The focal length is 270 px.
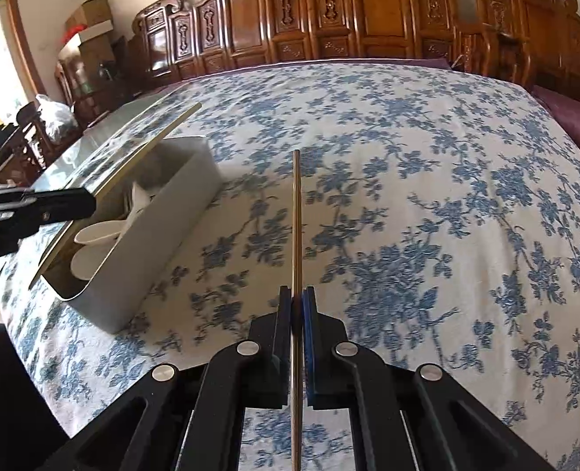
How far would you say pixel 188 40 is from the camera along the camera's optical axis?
1.27 metres

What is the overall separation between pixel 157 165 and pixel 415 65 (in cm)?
105.5

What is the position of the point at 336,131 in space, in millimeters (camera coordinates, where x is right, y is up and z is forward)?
(59, 132, 324)

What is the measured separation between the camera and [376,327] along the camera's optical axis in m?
0.15

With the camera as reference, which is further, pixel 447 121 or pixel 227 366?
pixel 447 121

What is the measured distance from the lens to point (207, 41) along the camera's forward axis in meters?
1.24

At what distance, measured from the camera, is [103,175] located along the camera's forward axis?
15.92 inches

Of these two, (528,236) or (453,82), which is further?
(453,82)

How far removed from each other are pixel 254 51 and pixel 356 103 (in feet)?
3.81

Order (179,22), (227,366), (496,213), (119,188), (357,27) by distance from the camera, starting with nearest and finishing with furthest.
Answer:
(227,366) < (496,213) < (119,188) < (357,27) < (179,22)

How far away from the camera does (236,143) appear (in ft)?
1.15

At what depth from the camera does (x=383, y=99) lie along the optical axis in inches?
14.90

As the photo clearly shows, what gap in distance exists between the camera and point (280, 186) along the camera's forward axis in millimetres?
266

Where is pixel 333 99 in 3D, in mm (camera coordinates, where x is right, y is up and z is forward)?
(71, 225, 404)

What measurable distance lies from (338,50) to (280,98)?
2.959ft

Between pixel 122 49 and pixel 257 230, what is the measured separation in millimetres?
2283

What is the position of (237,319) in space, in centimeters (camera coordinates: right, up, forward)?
(-3.6, -5.8, 17.7)

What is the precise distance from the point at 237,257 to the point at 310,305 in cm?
11.9

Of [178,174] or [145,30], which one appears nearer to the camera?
[178,174]

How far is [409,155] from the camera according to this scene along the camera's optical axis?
266 mm

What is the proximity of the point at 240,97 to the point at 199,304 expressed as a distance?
454 millimetres

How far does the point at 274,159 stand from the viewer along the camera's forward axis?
30.2 cm

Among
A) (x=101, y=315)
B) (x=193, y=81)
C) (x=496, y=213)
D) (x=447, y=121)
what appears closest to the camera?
(x=101, y=315)
